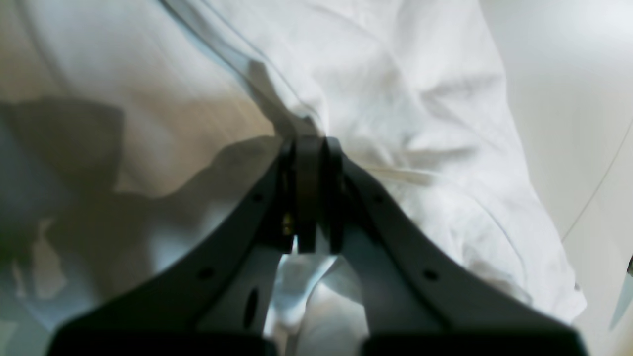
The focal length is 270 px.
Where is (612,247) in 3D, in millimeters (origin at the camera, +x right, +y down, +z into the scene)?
(369, 87, 331)

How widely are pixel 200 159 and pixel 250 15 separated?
0.063 metres

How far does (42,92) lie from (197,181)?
58 mm

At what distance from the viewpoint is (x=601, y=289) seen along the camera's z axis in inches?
13.60

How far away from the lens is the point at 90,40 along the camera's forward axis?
92mm

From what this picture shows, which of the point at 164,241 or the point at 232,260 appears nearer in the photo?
the point at 232,260

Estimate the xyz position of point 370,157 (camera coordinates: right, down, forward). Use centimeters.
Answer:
(2.6, -1.0, 13.5)

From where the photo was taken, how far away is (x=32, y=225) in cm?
9.6

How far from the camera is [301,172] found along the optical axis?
91 mm

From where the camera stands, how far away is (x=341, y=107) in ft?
0.420

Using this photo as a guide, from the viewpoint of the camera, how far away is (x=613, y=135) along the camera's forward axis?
27.0 centimetres

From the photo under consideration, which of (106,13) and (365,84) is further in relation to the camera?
(365,84)

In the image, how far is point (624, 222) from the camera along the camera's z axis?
1.086 ft

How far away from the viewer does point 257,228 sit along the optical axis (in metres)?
0.071

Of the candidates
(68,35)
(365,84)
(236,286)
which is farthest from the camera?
(365,84)

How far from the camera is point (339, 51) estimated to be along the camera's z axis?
12.3 cm

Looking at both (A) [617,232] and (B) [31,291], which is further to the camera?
(A) [617,232]

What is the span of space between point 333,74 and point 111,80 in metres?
0.087

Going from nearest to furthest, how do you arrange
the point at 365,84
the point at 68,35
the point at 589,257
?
the point at 68,35 < the point at 365,84 < the point at 589,257

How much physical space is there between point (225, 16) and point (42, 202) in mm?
96

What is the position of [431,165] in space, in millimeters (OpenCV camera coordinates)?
(61, -7, 145)

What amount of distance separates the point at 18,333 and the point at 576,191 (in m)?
0.402

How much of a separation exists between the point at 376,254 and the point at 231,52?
0.095 m
